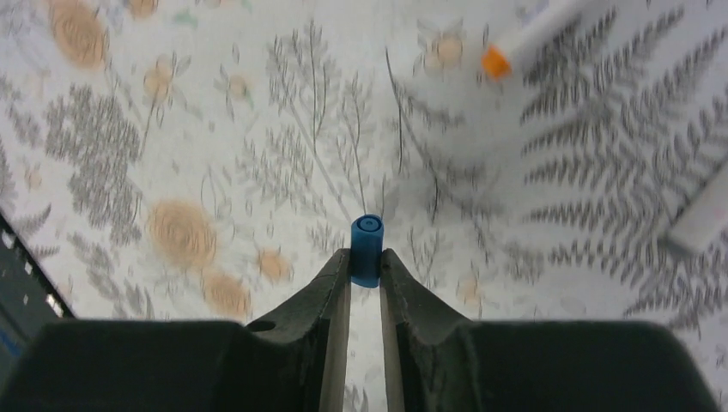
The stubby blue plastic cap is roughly 0.5 inches across.
